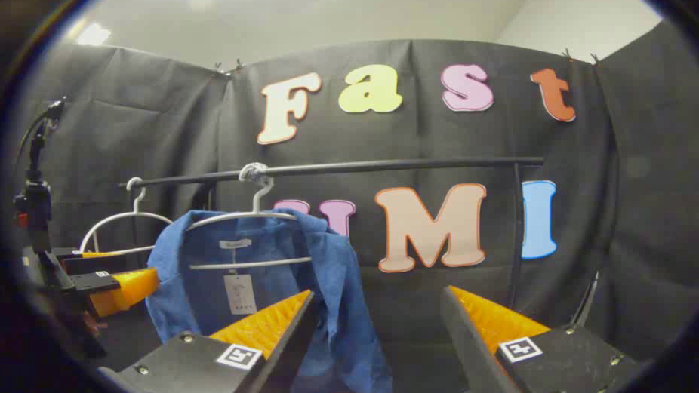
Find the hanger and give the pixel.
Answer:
(117, 219)

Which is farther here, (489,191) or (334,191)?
(334,191)

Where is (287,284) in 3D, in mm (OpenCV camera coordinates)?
(-114, 178, 401)

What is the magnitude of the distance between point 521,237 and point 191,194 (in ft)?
3.487

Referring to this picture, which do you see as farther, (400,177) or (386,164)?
(400,177)

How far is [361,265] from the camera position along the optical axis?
0.785 meters

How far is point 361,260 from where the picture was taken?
0.786 m

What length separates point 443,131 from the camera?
75.6 cm

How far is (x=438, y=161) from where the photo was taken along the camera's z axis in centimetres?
37.1

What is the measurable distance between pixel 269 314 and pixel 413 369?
0.952 m

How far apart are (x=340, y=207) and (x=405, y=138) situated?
347 millimetres

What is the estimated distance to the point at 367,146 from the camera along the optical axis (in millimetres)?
824

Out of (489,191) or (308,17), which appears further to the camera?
(308,17)

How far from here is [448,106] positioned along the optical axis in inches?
29.83

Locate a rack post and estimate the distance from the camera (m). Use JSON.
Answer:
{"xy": [517, 234], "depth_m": 0.354}

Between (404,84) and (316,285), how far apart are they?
826 mm

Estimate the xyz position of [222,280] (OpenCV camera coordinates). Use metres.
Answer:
(-0.221, 0.161, 0.348)

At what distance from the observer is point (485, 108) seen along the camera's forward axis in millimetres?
716

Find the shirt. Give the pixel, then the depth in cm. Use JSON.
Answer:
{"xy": [269, 279], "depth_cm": 39.2}

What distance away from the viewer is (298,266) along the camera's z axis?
16.68 inches
